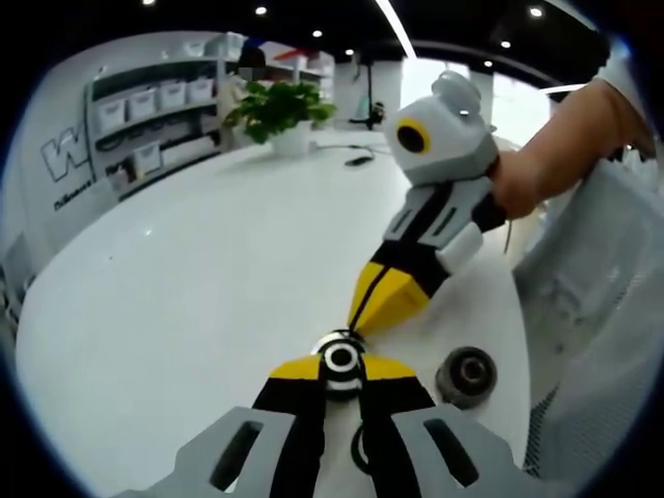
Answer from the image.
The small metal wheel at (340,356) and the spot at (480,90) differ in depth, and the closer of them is the small metal wheel at (340,356).
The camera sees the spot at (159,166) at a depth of 150.4 cm.
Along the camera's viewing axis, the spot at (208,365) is 13.0 cm out.
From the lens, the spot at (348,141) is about 98.9 cm away.
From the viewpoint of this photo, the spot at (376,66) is 334.3 cm away.
